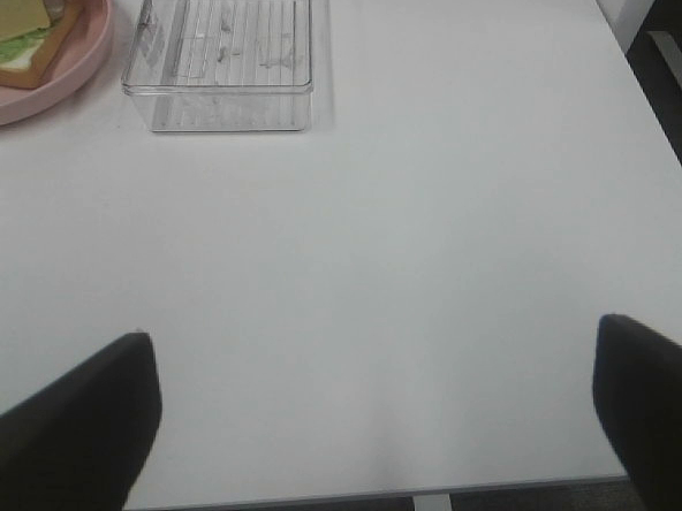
Operator: Say how the jaws should travel, in their own frame, to arrive at the bread slice at 21,74.
A) 254 mm to the right, 14 mm up, 351 mm forward
B) 254 mm to the left, 14 mm up, 351 mm forward
Robot: B
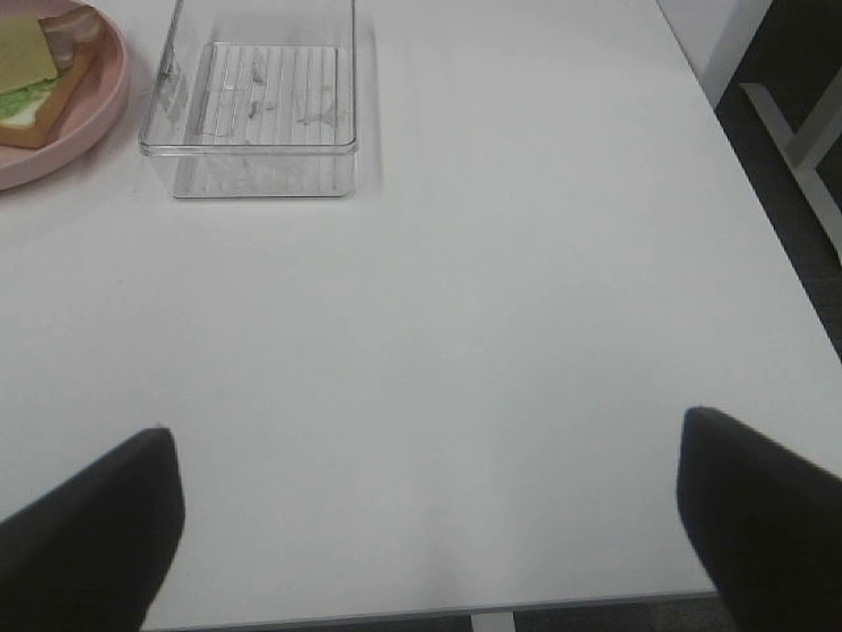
Operator: Say how the jaws should travel, in their own frame, to arrive at the bread slice at 30,137.
A) 252 mm to the left, 10 mm up, 354 mm forward
B) 252 mm to the right, 10 mm up, 354 mm forward
Robot: A
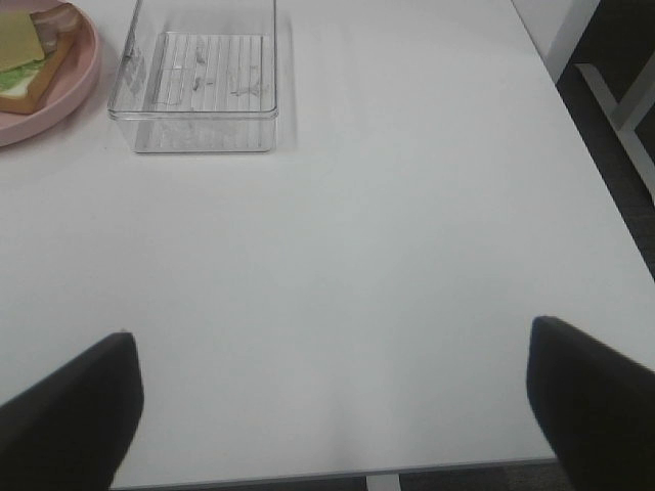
Operator: Say how the jaws should travel, in their own frame, to arrive at the bread slice at 24,102.
A) 250 mm to the left, 14 mm up, 352 mm forward
B) 250 mm to the right, 14 mm up, 352 mm forward
Robot: A
